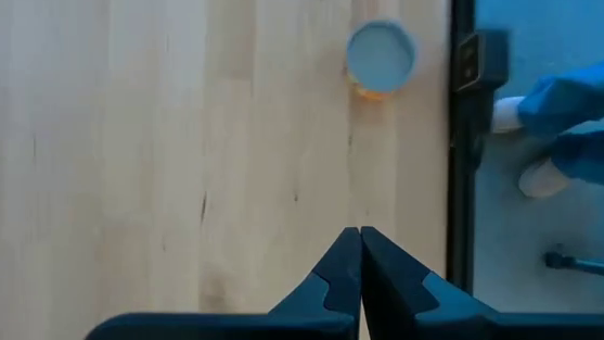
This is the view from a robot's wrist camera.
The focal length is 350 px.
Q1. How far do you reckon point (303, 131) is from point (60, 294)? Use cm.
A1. 28.3 cm.

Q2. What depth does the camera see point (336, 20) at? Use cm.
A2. 34.9 cm.

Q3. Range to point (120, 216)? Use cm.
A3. 34.8 cm.

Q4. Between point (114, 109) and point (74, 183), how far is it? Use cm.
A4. 8.1 cm.

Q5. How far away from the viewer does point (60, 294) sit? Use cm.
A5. 34.6 cm.

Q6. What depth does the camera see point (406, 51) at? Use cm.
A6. 31.5 cm.

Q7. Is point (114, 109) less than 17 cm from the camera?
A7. No.

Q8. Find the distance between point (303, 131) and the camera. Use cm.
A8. 34.5 cm.

